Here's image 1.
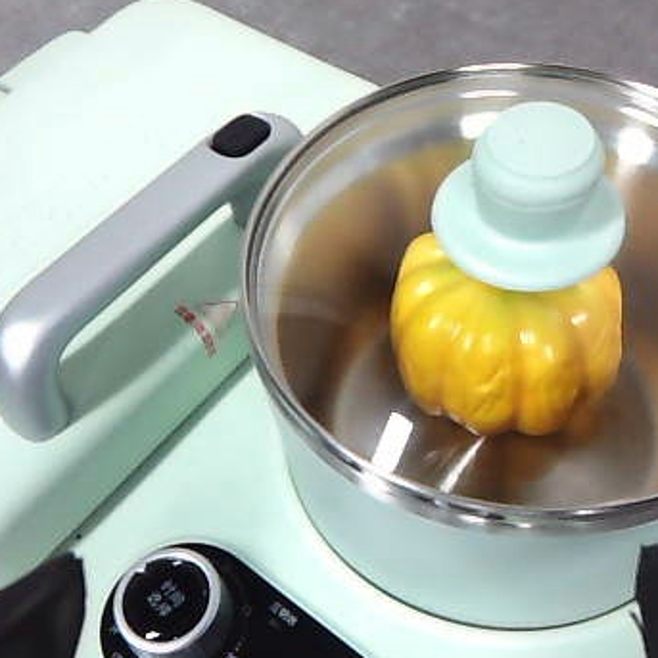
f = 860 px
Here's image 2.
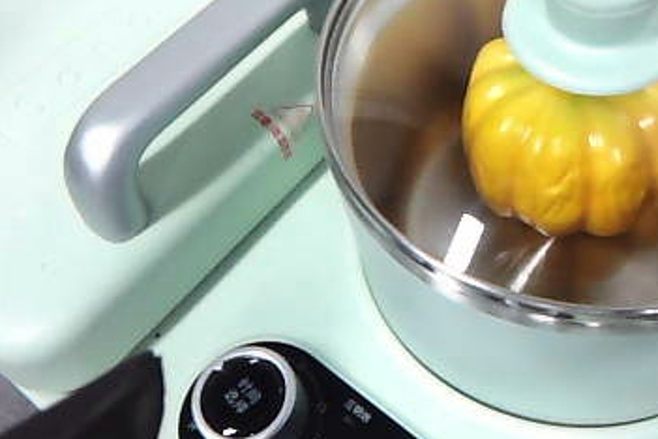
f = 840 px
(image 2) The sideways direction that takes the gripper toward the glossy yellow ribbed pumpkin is right.
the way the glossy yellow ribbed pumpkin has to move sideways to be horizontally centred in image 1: left.
